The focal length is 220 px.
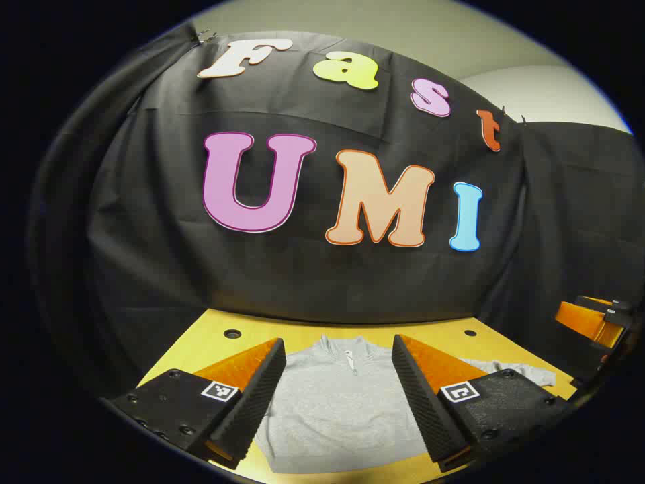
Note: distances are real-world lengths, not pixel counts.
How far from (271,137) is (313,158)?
0.132 m

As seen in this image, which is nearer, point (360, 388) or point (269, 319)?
point (360, 388)

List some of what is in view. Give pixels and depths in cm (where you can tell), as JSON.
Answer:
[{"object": "black cloth back wall", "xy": [315, 283], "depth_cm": 62.9}, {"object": "light grey zip-neck sweatshirt", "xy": [338, 410]}, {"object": "yellow wooden table", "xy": [213, 340], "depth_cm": 47.7}]

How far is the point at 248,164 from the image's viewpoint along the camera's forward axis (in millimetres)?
526

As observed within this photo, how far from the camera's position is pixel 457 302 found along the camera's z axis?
0.687m

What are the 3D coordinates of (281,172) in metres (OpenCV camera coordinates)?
(-0.109, -0.205, 0.528)

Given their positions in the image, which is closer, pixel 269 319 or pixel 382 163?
pixel 382 163

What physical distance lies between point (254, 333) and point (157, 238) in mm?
444

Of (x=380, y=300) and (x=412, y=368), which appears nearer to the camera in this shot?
(x=412, y=368)

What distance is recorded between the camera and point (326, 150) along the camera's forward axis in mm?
541

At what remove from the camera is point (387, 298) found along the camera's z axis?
0.656 metres

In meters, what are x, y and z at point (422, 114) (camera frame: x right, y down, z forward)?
(0.328, -0.503, 0.558)

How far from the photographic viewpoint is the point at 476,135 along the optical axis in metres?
0.589

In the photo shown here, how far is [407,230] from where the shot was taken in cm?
62.2

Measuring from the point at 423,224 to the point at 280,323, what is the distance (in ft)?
1.918

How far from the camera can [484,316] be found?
0.724 meters

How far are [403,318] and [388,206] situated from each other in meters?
0.437

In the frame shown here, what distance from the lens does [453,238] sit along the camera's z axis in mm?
647
